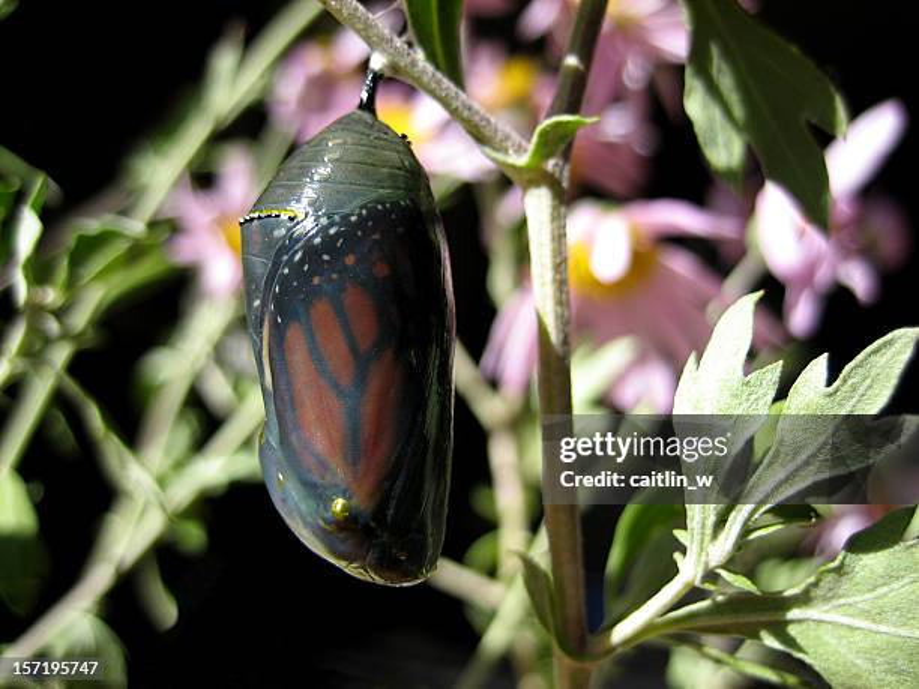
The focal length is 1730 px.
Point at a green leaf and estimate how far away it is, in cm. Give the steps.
Pixel: (724, 410)
Edge pixels: (697, 581), (745, 296)
Apparent size = √((745 - 697)² + (581 - 296)²) = 289 px
Actual size ≈ 1.6 cm
Depth = focal length · actual size / apparent size = 1730 · 1.6 / 289 = 9.6 cm
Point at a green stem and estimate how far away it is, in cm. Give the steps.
Pixel: (556, 401)
Edge pixels: (547, 185), (574, 685)
Apparent size = √((574 - 547)² + (685 - 185)²) = 501 px
Actual size ≈ 3.0 cm
Depth = focal length · actual size / apparent size = 1730 · 3.0 / 501 = 10.4 cm
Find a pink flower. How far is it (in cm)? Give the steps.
Pixel: (626, 296)
Edge pixels: (488, 374), (741, 230)
Apparent size = √((741 - 488)² + (374 - 230)²) = 291 px
Actual size ≈ 2.7 cm
Depth = focal length · actual size / apparent size = 1730 · 2.7 / 291 = 16.1 cm
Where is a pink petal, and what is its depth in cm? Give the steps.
Pixel: (680, 219)
Edge pixels: (622, 212), (742, 228)
Apparent size = √((742 - 622)² + (228 - 212)²) = 121 px
Actual size ≈ 1.1 cm
Depth = focal length · actual size / apparent size = 1730 · 1.1 / 121 = 15.7 cm
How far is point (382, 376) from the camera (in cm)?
9.4
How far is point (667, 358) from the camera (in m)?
0.162
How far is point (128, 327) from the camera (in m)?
0.206
